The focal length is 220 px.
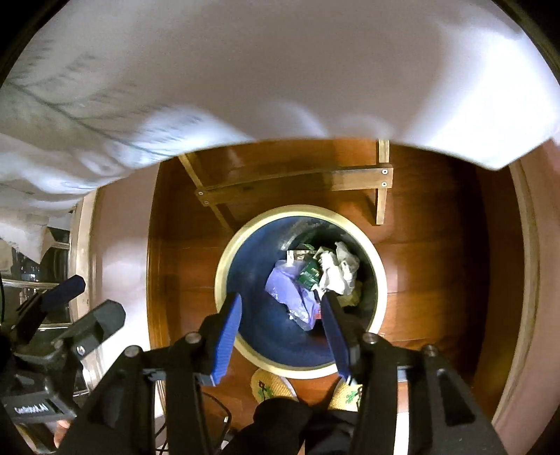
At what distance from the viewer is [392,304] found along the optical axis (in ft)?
1.379

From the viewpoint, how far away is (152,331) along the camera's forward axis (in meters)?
0.563

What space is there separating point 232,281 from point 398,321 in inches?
14.80

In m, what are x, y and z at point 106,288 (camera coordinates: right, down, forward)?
(-0.467, 0.129, 0.424)

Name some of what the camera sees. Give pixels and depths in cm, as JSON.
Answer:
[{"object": "green carton", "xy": [310, 273], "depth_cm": 37.6}, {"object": "limp purple wrapper", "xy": [296, 292], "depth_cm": 39.5}]

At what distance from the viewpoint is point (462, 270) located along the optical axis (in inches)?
14.57

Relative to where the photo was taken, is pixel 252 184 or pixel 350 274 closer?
pixel 350 274

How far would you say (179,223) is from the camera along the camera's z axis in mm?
637

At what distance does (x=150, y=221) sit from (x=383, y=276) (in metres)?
0.650

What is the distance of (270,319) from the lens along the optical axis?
0.379 meters

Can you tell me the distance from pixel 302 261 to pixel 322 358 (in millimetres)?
183

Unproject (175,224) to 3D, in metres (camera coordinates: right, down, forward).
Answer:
(-0.344, -0.051, 0.640)

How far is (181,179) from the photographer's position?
2.156 ft

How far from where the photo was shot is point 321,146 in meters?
0.529

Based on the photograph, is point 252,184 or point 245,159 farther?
point 245,159

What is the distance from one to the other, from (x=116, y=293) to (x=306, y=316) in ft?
1.672

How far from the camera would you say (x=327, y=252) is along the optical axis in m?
0.367

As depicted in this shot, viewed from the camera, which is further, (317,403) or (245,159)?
(245,159)
